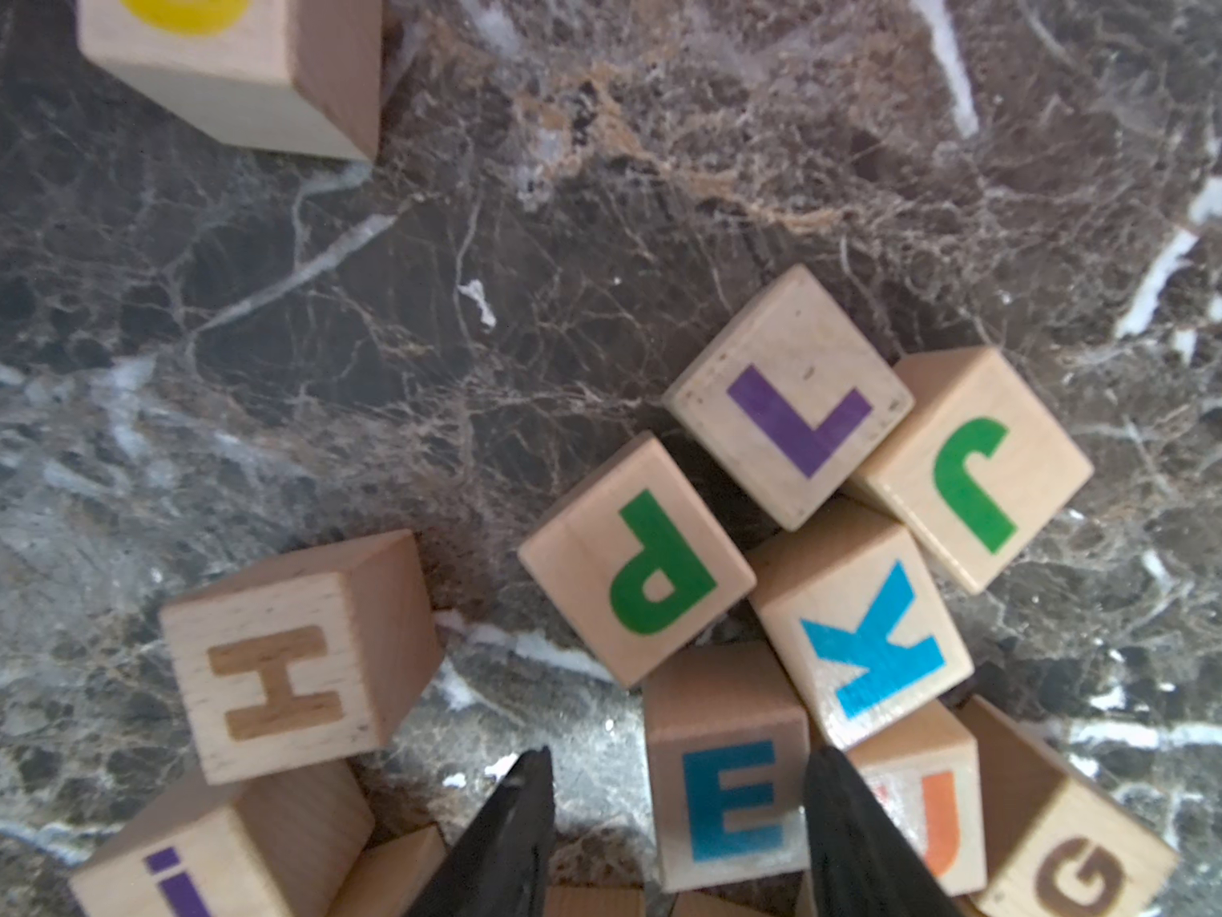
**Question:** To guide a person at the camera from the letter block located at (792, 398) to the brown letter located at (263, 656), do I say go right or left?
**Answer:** Left

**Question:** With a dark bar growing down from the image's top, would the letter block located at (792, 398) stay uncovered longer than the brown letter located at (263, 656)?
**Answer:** No

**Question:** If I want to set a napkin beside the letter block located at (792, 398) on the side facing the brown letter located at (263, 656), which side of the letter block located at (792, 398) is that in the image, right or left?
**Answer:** Left

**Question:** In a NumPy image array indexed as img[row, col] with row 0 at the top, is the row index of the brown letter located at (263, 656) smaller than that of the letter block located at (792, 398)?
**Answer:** No

